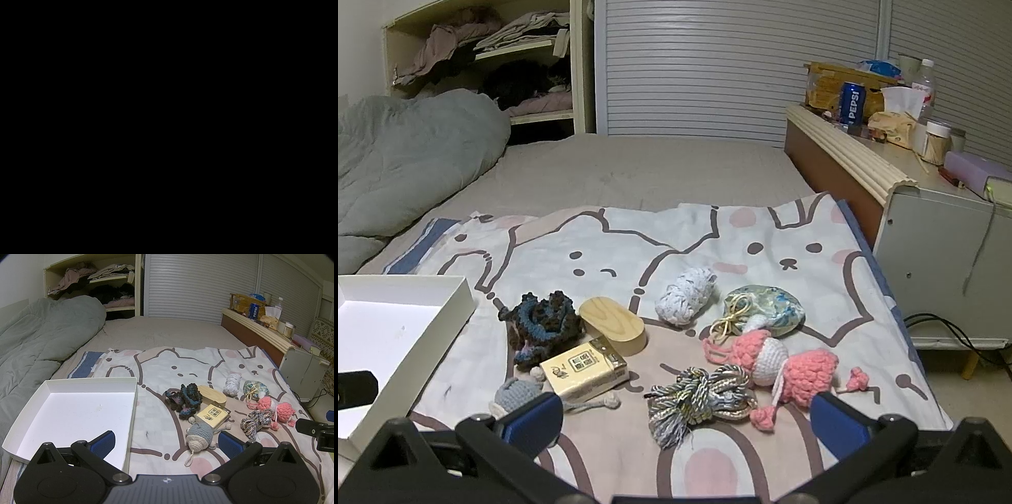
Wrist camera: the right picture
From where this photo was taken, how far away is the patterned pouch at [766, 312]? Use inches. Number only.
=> 16
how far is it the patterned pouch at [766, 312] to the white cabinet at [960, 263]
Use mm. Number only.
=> 331
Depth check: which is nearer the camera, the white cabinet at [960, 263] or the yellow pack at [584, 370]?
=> yellow pack
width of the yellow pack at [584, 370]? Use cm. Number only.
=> 7
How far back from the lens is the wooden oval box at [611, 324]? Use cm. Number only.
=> 39
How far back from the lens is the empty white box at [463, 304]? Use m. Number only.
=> 0.41
